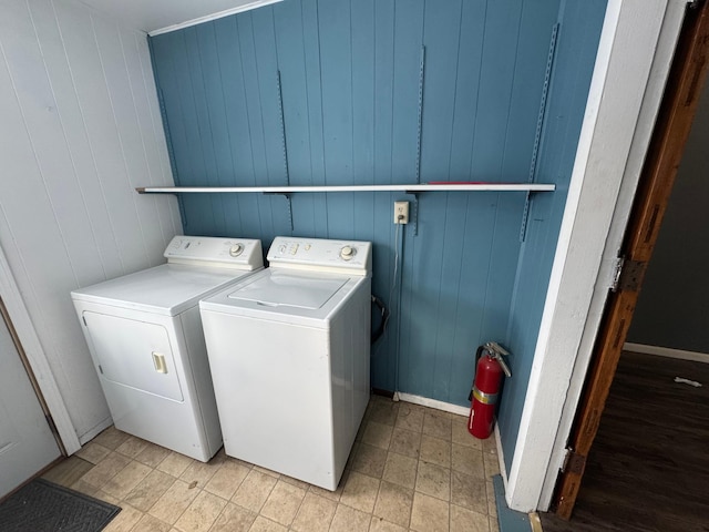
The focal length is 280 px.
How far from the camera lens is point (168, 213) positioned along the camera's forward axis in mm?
2051

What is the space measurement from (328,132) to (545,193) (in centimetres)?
115

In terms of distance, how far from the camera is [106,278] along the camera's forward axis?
170 centimetres

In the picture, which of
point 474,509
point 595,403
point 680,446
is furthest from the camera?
point 680,446

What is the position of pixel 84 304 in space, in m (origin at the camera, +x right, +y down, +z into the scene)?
(-1.39, 0.20, 1.45)

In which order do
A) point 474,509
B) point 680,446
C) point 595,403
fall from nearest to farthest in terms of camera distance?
point 595,403
point 474,509
point 680,446

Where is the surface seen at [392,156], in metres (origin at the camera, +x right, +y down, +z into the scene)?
(0.21, -0.61, 1.56)

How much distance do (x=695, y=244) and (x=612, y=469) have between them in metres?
1.91

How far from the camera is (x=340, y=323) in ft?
3.99

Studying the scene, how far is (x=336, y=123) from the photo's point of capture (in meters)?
1.60

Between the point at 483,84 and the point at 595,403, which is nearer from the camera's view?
the point at 595,403

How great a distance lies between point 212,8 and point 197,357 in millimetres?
1897

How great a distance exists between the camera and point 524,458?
118cm

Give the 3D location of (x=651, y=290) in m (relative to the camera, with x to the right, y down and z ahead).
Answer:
(2.45, 0.21, 2.32)

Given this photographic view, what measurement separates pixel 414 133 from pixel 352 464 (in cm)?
180

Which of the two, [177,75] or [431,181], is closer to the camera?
[431,181]

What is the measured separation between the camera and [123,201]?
177cm

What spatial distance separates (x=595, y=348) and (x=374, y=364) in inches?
48.8

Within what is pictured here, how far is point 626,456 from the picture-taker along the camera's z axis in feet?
4.97

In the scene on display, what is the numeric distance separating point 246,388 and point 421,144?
1510mm

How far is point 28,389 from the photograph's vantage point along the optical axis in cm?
144

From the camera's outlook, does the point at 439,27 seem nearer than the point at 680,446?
Yes

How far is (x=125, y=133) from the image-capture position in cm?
175
